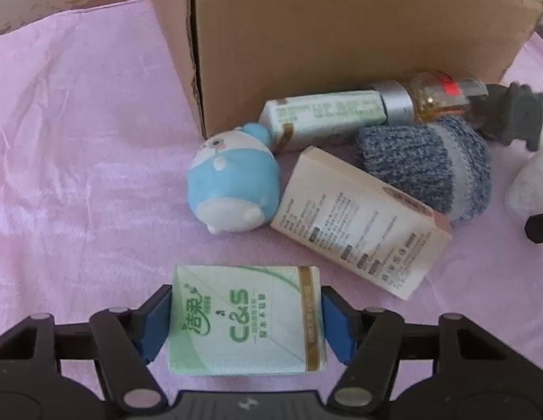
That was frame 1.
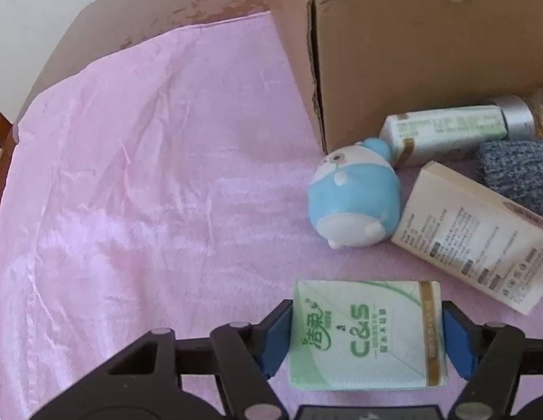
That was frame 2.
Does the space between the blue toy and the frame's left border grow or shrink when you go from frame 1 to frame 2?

Grow.

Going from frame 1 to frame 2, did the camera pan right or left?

Left.

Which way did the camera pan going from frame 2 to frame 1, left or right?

Right.

